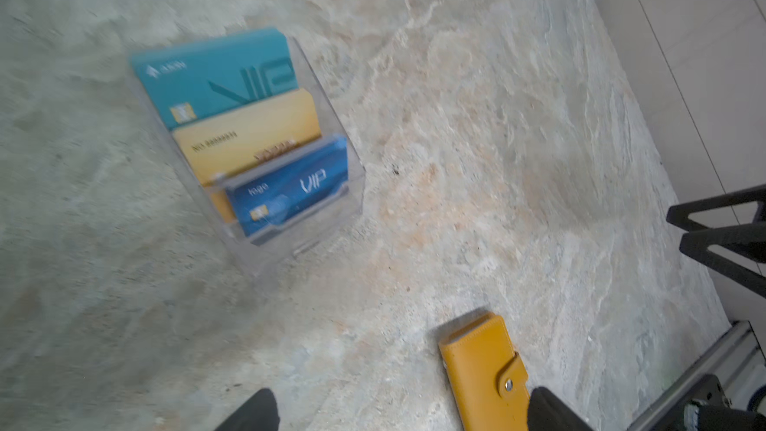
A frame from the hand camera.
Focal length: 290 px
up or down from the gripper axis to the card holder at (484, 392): down
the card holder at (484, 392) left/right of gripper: right
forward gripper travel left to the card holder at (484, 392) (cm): 11
